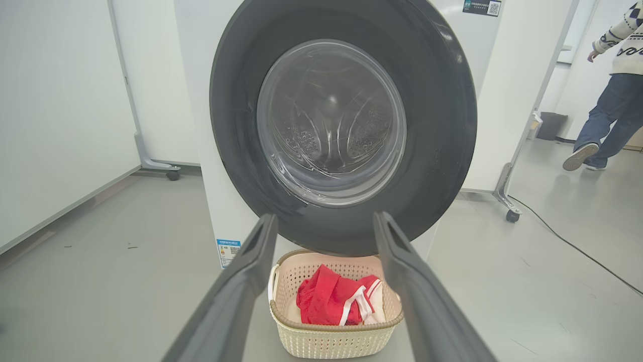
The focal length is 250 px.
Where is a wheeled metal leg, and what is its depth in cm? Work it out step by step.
Position in the image: (514, 212)
Edges: (501, 173), (511, 221)
Apparent span = sqrt((511 - 501)**2 + (221 - 173)**2) = 49 px
Physical span ~ 23.6 cm
Depth = focal length * physical span / apparent span = 250 * 23.6 / 49 = 120.4 cm
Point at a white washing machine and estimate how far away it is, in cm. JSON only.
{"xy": [331, 88], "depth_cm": 50.3}
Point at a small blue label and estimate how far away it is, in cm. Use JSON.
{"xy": [228, 245], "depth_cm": 65.8}
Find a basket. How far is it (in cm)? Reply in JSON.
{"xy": [311, 341], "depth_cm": 48.3}
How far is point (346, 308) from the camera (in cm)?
54.3
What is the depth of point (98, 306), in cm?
53.3
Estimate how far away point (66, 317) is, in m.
0.495
